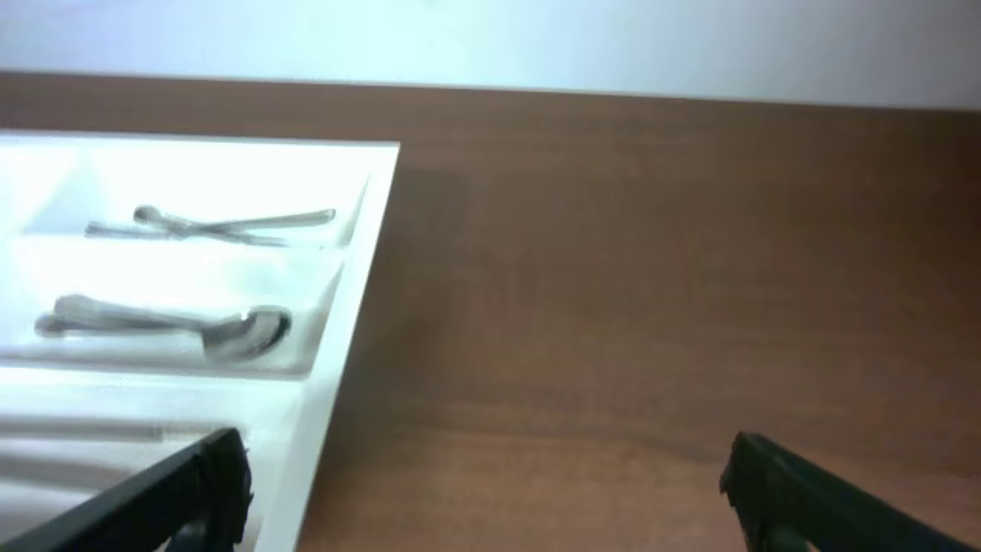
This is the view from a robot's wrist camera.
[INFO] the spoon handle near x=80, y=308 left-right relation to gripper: left
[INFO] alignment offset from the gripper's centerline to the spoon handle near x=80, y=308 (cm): left 30.1, down 10.3
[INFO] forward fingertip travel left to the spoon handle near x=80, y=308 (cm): 24.5
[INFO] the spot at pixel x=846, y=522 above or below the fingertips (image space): below
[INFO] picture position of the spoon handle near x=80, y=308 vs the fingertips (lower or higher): higher
